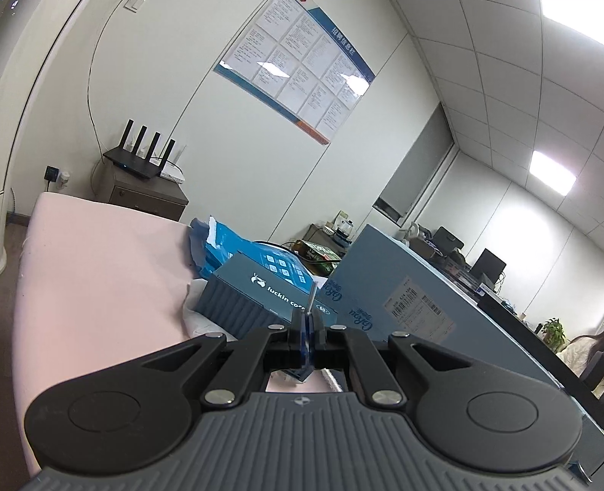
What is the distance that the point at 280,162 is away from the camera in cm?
209.2

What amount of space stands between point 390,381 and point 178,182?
1.62 metres

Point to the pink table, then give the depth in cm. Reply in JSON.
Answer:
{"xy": [92, 283], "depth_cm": 34.8}

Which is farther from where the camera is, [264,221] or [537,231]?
[537,231]

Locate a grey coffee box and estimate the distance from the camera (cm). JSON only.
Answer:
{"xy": [256, 295], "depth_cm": 42.0}

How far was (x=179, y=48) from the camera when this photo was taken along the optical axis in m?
1.15

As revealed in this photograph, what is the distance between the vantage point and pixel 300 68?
66.39 inches

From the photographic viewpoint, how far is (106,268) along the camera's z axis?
1.307 feet

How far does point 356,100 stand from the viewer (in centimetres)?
216.1

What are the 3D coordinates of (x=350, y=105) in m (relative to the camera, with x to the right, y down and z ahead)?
(0.404, -1.164, 2.159)

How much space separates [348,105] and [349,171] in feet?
2.24

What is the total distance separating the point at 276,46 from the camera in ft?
4.86

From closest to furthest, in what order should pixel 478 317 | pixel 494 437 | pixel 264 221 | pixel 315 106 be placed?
pixel 494 437 < pixel 478 317 < pixel 315 106 < pixel 264 221

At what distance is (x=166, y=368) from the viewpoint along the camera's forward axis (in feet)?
0.24

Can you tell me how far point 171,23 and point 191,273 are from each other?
1.36 metres

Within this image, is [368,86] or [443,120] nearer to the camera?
[368,86]

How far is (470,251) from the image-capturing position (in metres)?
3.54

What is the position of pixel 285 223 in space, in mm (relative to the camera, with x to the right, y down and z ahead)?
(-143, -196, 2526)

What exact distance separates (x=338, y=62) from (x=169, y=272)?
6.595 feet
